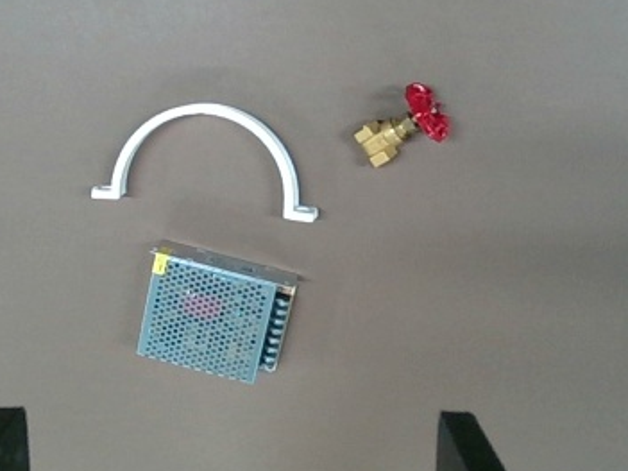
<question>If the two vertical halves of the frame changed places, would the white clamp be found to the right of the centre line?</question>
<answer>Yes.</answer>
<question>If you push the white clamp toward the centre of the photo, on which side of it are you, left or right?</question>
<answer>Left.</answer>
